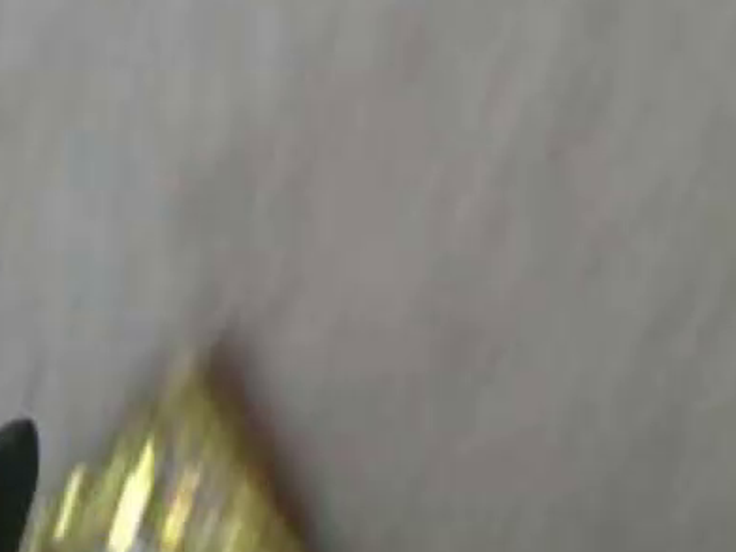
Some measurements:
1. Which of point (x=198, y=315) or point (x=560, y=532) is the shorter distance from the camera? Tell me briefly.
Point (x=560, y=532) is the nearer one.
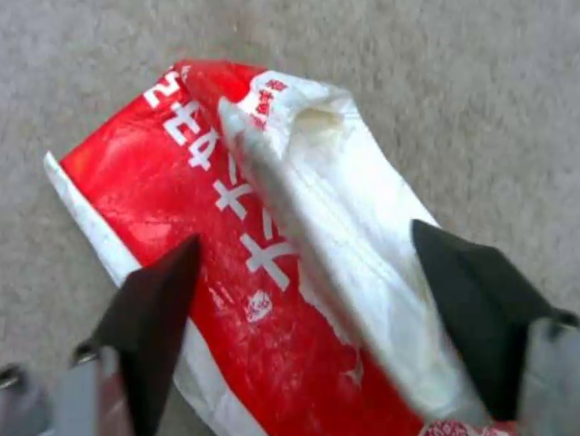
2. Which of point (x=495, y=406) or point (x=374, y=126) is the shorter distance from the camera? Tell me briefly.
Point (x=495, y=406) is the nearer one.
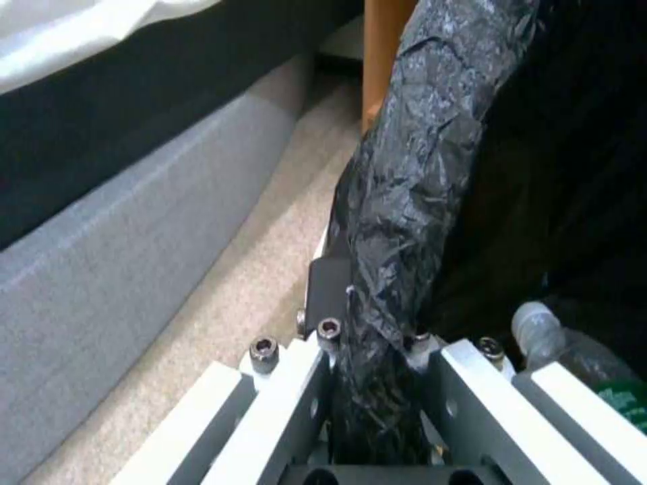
3. Which of point (x=23, y=134) or point (x=288, y=310) is the shorter distance from the camera? Tell me briefly.
Point (x=23, y=134) is the nearer one.
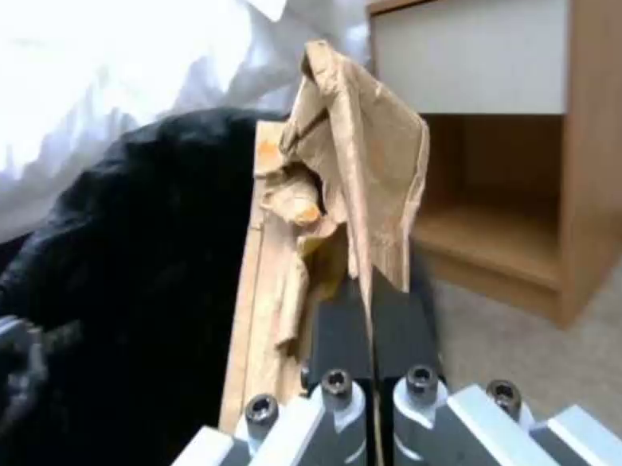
4. Which of point (x=504, y=345) or point (x=73, y=219) is the shorter distance from the camera? Tell me briefly.
Point (x=73, y=219) is the nearer one.
